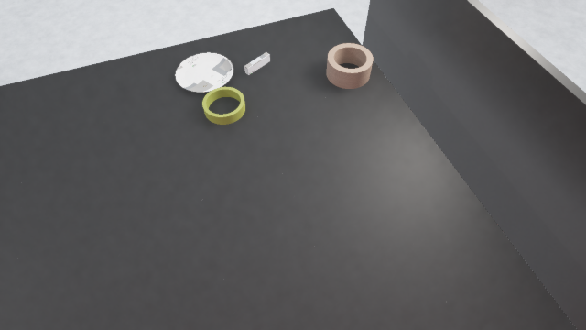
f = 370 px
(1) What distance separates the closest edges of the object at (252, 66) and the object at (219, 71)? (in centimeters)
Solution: 2.8
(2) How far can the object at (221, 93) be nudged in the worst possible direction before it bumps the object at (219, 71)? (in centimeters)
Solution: 1.4
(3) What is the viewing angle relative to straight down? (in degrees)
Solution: 35
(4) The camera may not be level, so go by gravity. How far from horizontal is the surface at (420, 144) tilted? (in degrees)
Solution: 0
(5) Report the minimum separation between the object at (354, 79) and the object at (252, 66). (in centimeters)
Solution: 14.3
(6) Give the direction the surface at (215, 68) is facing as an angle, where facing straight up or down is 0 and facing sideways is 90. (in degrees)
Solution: 0
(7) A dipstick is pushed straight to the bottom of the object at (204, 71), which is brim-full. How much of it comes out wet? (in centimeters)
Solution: 0.7
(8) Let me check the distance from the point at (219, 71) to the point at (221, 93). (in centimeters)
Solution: 8.9
